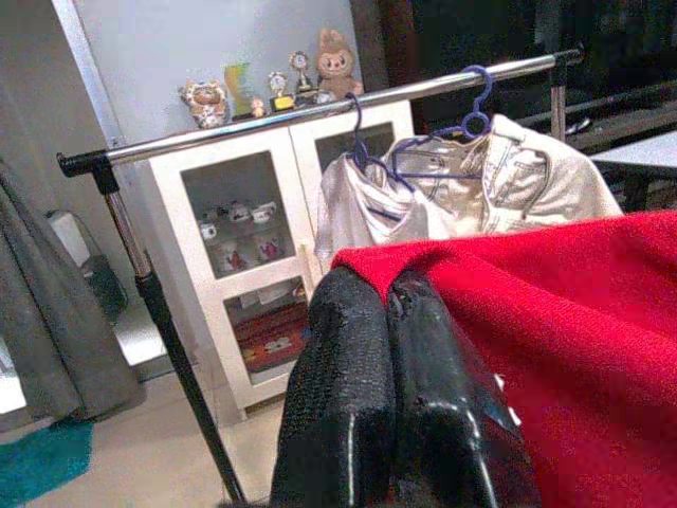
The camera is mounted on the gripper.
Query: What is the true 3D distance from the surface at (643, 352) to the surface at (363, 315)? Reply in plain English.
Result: The straight-line distance between the surface at (643, 352) and the surface at (363, 315) is 53 millimetres.
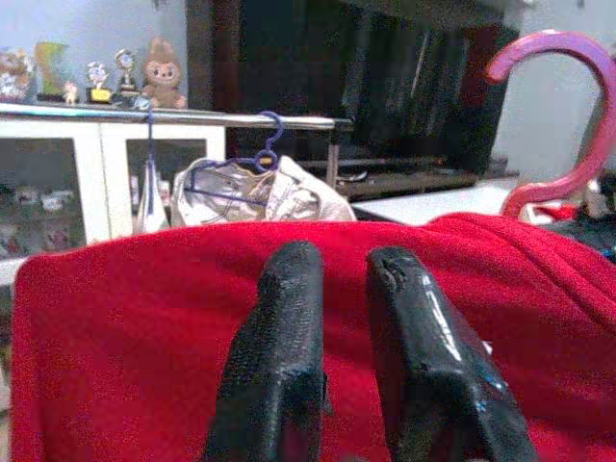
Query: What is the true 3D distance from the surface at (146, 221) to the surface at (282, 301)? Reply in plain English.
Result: The straight-line distance between the surface at (146, 221) and the surface at (282, 301) is 588 millimetres.
